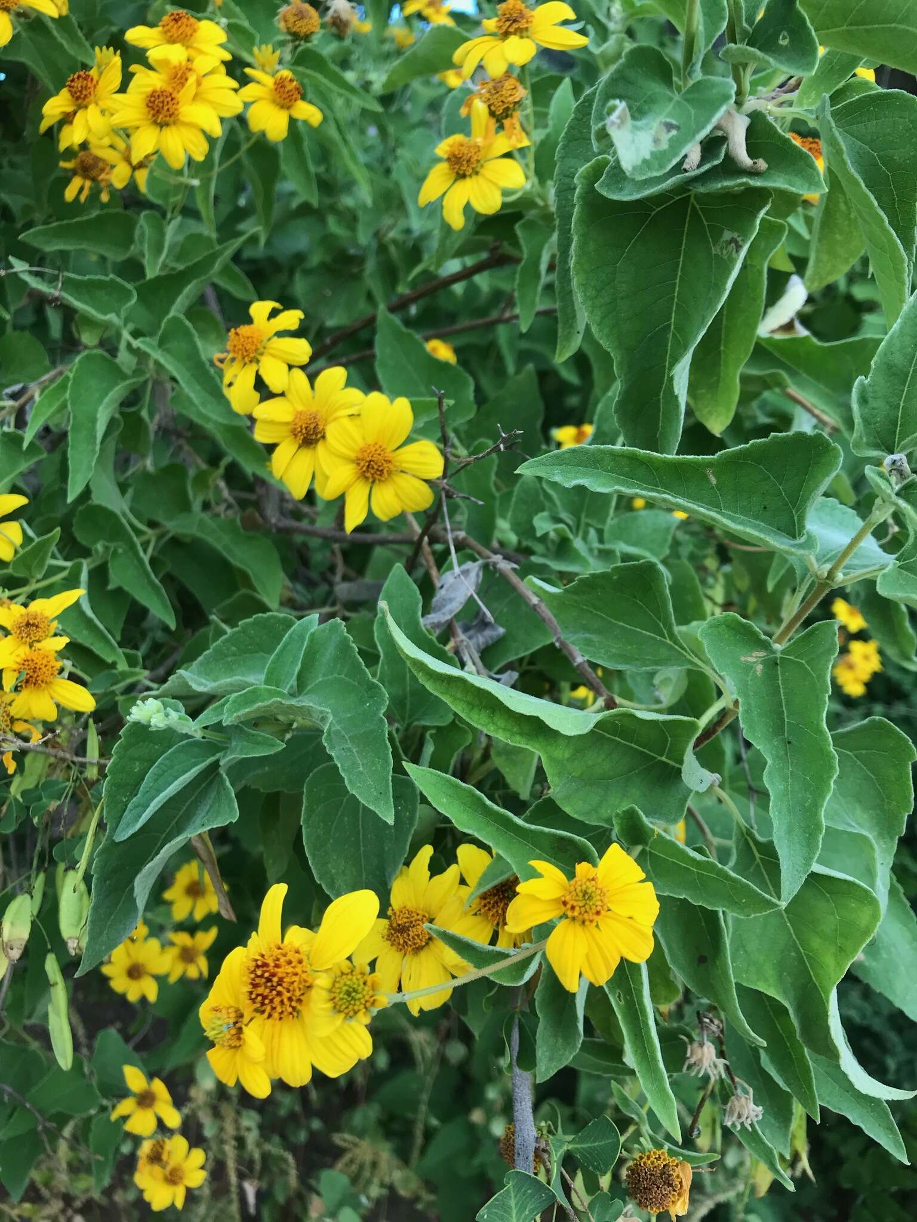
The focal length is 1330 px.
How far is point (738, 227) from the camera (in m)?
0.405
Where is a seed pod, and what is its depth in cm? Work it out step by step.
Location: (59, 1013)
Edge pixels: (49, 951), (65, 1068)
Size in pixels = √((65 − 49)² + (1068 − 951)²) = 118 px
Actual size ≈ 4.3 cm
Distance = focal length × actual size / size in pixels = 1330 × 4.3 / 118 = 48.5 cm
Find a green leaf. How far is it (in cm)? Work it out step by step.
Location: (713, 481)
Edge pixels: (522, 467), (821, 491)
Size in pixels = √((821 − 522)² + (491 − 467)²) = 300 px
Actual size ≈ 8.5 cm
Distance = focal length × actual size / size in pixels = 1330 × 8.5 / 300 = 37.7 cm
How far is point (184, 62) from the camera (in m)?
0.510
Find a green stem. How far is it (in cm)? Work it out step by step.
Location: (468, 977)
Edge pixels: (389, 1003), (547, 944)
Size in pixels = √((547 − 389)² + (1003 − 944)²) = 169 px
Actual size ≈ 4.9 cm
Distance = focal length × actual size / size in pixels = 1330 × 4.9 / 169 = 38.6 cm
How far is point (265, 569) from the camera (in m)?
0.572
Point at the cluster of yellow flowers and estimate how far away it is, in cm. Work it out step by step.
Location: (326, 424)
Edge pixels: (229, 334), (427, 507)
Size in pixels = √((427 − 229)² + (507 − 334)²) = 263 px
Actual size ≈ 9.9 cm
Distance = focal length × actual size / size in pixels = 1330 × 9.9 / 263 = 50.1 cm
